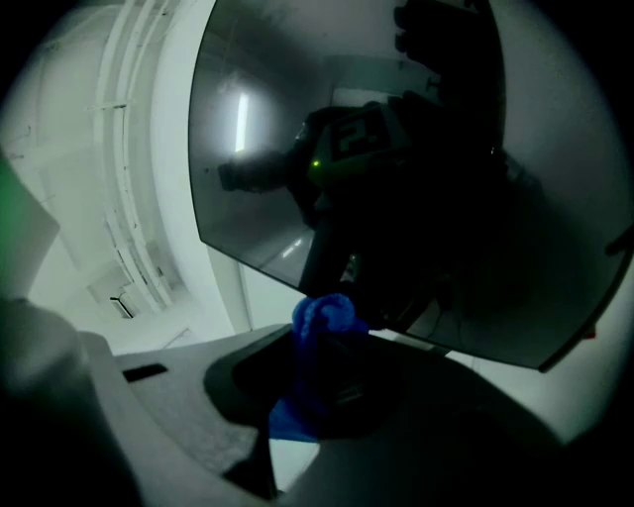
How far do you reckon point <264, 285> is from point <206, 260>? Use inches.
It comes to 14.0 in.

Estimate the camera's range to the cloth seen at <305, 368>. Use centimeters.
Maybe 9.0 cm.

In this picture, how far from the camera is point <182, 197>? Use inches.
I'd say 24.5 in.

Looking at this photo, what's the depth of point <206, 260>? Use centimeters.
Estimated at 73.9 cm.

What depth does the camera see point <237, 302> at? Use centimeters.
Around 101.6 cm.

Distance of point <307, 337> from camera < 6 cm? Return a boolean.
False

